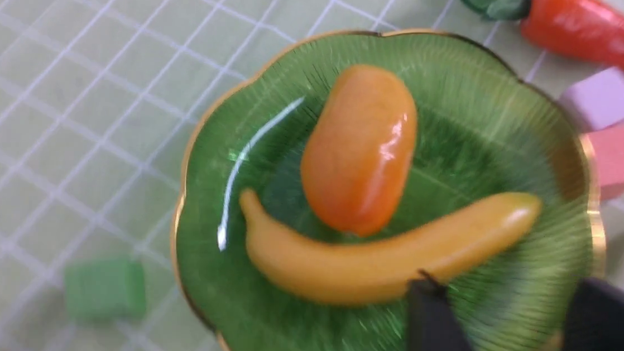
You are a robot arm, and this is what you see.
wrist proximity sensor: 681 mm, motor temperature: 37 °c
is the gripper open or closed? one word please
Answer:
open
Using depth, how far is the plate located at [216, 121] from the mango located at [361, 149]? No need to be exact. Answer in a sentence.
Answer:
A straight line from the plate located at [216, 121] to the mango located at [361, 149] would be 10 centimeters long.
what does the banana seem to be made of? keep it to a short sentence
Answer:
it looks like it's made of smooth plastic or foam.
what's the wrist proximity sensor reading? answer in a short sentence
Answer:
the wrist proximity sensor reads 681 mm.
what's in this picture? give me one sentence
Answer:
a fake-looking banana and an orange mango-like fruit sit on a green plate with a gold rim, with a few colored blocks and a red vegetable-shaped item around it on a checked surface.
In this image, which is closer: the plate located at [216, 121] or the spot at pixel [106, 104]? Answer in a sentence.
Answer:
Comparing the plate located at [216, 121] with the spot at pixel [106, 104], the nearer to the camera is the plate located at [216, 121].
